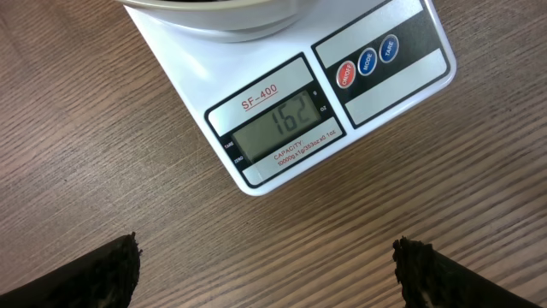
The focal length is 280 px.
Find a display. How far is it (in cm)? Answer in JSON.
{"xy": [272, 129], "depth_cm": 16.5}
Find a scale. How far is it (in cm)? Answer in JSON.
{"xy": [289, 92], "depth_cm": 16.1}
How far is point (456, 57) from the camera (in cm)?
18.0
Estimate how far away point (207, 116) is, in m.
0.16
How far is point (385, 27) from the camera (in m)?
0.16
